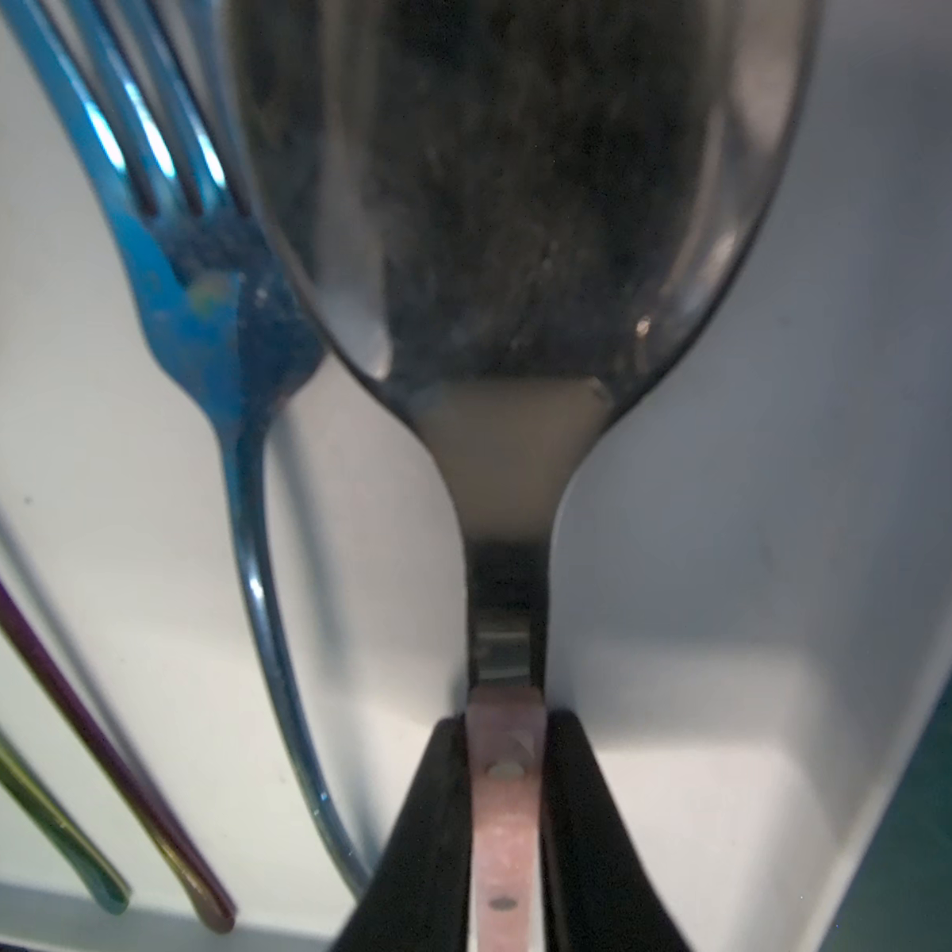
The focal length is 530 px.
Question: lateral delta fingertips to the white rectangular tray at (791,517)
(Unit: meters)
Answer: 0.034 meters to the right.

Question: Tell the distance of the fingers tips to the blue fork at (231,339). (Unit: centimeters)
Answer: About 8.0 centimeters from the blue fork at (231,339).

